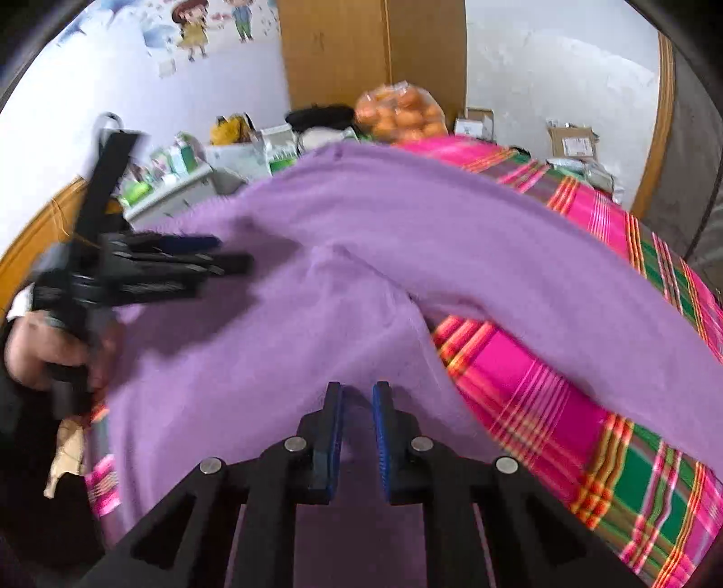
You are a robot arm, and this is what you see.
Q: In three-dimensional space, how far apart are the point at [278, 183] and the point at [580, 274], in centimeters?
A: I get 34.0 cm.
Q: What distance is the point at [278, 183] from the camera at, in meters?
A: Close to 0.303 m.
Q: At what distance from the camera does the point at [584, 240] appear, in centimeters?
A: Depth: 20.7 cm.
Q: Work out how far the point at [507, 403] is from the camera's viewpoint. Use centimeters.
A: Somewhere near 13.4 cm.
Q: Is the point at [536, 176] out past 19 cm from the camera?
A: yep
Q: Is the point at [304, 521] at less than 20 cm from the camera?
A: yep
